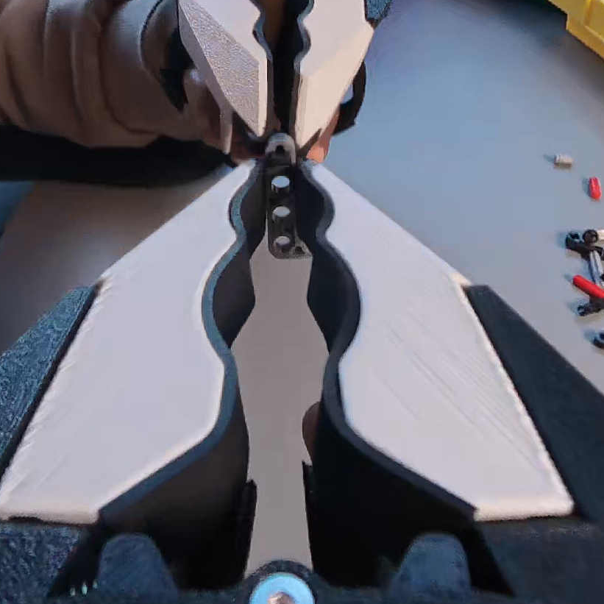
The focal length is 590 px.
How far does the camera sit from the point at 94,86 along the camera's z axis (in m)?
0.34

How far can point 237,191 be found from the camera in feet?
0.39

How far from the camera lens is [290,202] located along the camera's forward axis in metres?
0.14

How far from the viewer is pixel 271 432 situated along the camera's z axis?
0.795 ft

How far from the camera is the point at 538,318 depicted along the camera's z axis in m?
0.27

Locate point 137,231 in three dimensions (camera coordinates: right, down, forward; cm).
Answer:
(-9.5, -4.2, 33.4)

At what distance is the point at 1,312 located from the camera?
29.7 centimetres

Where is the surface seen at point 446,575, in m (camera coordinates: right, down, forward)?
(0.014, 0.026, 0.062)

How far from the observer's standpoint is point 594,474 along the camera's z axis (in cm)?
7.1

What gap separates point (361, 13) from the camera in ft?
0.60

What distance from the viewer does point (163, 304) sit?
0.299 ft
